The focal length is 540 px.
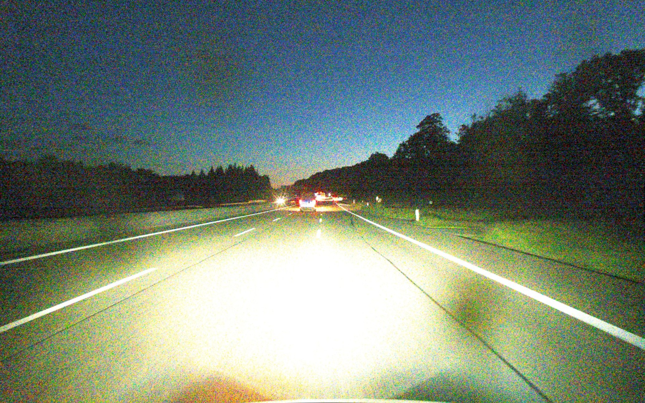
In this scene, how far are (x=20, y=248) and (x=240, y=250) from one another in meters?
6.79

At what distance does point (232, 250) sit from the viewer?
16.8 metres

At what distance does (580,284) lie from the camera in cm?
1066

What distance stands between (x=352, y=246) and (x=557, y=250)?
6.75 meters

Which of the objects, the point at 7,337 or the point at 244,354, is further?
the point at 7,337

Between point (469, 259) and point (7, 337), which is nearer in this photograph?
point (7, 337)

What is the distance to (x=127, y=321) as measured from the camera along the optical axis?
22.5 ft

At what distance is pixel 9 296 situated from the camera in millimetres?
8621

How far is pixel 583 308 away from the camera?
8.29 meters

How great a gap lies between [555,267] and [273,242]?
1055cm

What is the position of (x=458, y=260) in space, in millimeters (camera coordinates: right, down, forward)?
(3569, 1630, 14840)

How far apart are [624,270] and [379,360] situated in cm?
937

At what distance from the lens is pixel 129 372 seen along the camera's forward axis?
16.1ft

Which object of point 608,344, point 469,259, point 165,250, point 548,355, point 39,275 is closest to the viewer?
point 548,355

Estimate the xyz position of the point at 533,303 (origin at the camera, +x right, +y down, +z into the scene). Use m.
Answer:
(3.26, 1.59, 8.58)

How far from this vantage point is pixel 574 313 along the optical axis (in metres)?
7.85

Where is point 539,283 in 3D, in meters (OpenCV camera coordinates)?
(4.20, 1.61, 10.79)

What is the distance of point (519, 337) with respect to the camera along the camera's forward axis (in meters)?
6.47

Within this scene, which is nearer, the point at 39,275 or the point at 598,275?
the point at 39,275

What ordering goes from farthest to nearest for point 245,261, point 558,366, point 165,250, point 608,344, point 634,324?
1. point 165,250
2. point 245,261
3. point 634,324
4. point 608,344
5. point 558,366

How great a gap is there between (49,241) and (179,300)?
12.6m

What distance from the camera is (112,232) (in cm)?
2423

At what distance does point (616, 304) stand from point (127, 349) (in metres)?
7.39
